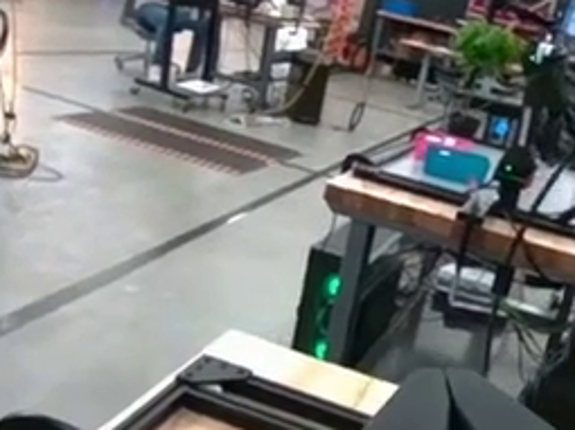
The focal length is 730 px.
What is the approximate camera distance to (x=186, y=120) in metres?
5.517

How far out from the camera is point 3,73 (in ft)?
13.940

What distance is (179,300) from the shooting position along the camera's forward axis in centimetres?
286.4

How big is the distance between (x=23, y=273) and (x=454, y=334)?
64.43 inches

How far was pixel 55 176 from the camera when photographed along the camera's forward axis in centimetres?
396.7

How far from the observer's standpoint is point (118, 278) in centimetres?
296.3

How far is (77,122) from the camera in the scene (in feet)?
16.495

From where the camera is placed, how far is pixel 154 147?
476.4 cm

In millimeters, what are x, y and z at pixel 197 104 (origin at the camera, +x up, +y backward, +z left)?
(853, -5973, 679)

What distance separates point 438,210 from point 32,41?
5230 mm

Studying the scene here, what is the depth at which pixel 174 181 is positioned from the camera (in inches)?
167.16

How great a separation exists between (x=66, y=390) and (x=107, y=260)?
96.8 cm

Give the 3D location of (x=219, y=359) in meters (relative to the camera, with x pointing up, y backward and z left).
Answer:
(-0.161, -0.820, 0.073)

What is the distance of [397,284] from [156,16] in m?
4.019

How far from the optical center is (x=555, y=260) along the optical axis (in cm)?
154.8

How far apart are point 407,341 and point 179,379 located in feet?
6.177

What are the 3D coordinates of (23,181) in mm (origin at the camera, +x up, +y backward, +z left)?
(157, -3858, 1289)
